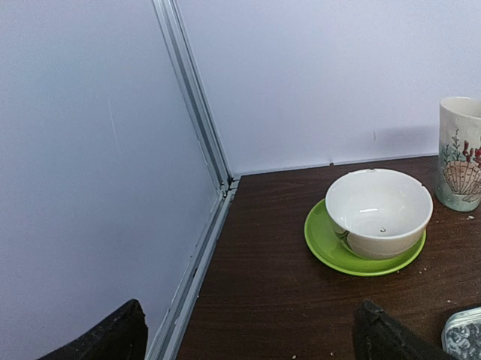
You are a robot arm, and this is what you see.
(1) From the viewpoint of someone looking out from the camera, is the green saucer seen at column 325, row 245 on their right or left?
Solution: right
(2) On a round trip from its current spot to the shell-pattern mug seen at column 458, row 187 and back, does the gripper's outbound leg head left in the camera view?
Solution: no
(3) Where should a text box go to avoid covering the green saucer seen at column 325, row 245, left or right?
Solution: left
